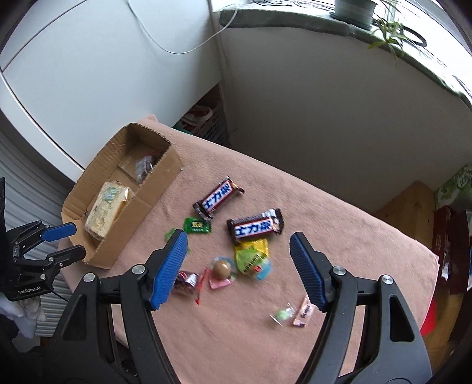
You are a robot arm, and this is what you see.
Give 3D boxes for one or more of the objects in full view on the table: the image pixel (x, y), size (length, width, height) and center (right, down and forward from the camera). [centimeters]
- chocolate bar: [261, 224]; [7.9, 3.7, 2.0]; [3.0, 4.9, 25.6] cm
- chocolate bar: [204, 207]; [7.3, 3.8, 2.0]; [-3.0, 1.1, 28.2] cm

